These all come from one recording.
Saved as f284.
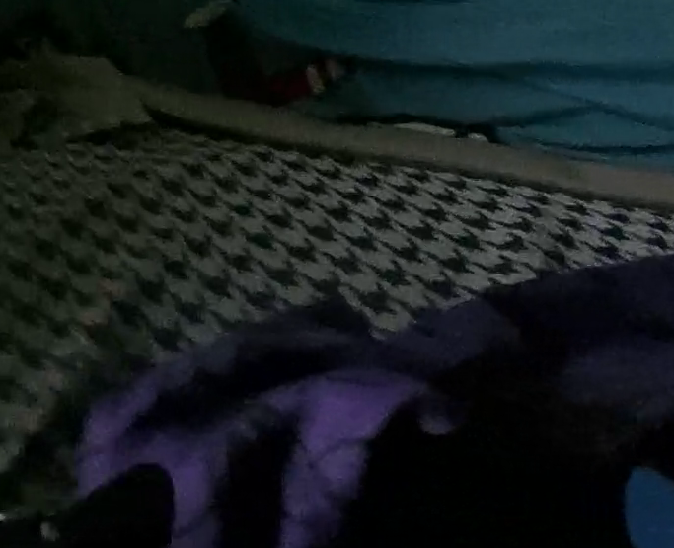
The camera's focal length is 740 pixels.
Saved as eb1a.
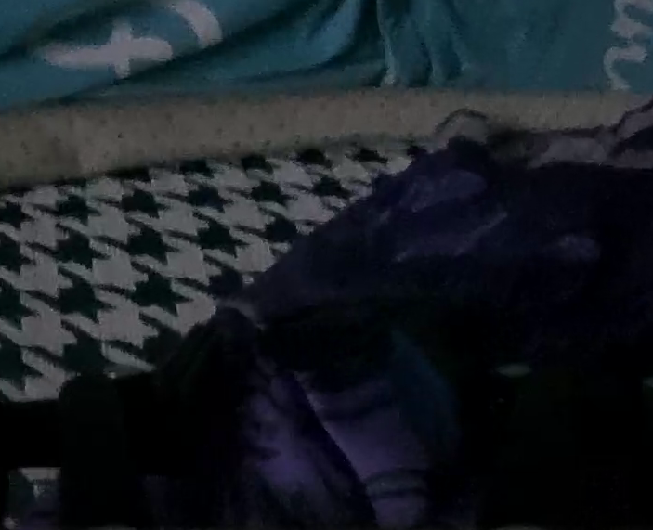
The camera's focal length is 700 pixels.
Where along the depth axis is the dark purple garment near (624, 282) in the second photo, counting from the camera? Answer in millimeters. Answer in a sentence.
The dark purple garment near (624, 282) in the second photo sits about 226 mm away.

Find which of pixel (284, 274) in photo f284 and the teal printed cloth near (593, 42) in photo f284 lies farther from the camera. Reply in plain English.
The teal printed cloth near (593, 42) in photo f284, I'd say.

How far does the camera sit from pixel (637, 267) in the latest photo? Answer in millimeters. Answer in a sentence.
Pixel (637, 267) in the latest photo sits about 232 mm away.

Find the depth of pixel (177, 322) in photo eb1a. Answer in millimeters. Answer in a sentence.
I'd say 206 mm.

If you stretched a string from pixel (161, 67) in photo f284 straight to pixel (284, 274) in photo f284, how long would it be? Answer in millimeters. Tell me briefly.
Approximately 276 mm.

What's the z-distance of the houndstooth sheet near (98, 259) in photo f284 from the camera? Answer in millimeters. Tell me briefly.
356 mm.

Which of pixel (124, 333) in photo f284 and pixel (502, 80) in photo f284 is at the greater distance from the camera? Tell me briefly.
Pixel (502, 80) in photo f284, I'd say.

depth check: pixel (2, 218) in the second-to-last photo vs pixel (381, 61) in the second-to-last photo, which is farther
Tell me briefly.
Probably pixel (381, 61) in the second-to-last photo.

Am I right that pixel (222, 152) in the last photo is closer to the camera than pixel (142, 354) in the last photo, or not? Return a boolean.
false

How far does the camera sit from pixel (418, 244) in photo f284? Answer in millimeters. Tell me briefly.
Roughly 374 mm from the viewpoint.

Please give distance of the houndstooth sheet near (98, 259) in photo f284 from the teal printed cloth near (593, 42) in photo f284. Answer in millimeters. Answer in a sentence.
That's roughly 319 mm.

